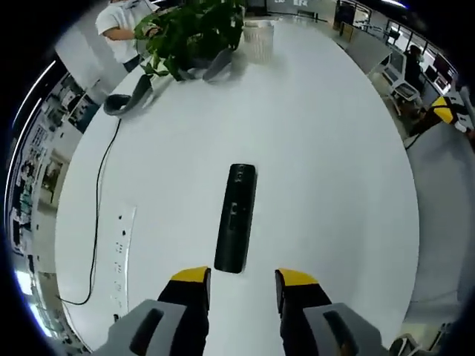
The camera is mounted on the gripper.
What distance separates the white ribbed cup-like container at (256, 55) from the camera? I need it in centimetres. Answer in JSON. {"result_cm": 32.2}
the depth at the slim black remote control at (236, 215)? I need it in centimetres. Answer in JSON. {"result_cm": 20.9}
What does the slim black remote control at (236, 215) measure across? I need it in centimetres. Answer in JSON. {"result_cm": 4.0}
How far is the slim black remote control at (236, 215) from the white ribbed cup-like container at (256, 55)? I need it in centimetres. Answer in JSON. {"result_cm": 43.1}
